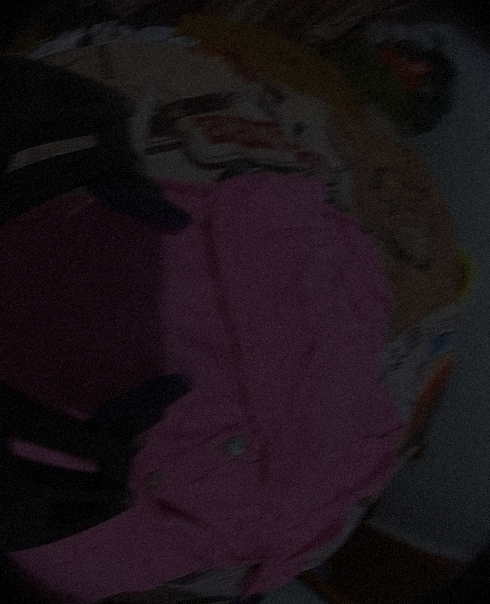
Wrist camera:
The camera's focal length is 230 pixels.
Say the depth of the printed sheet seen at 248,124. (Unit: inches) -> 6.4 in
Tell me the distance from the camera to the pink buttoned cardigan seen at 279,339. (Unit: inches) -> 5.5 in
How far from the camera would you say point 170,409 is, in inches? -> 4.2 in
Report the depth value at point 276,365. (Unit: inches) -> 5.4 in
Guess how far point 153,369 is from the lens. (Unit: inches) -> 4.1 in
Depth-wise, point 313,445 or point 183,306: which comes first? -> point 183,306
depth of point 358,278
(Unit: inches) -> 8.0 in
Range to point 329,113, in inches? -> 11.3 in
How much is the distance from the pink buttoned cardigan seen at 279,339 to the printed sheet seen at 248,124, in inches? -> 7.2 in
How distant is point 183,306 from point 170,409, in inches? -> 2.1 in
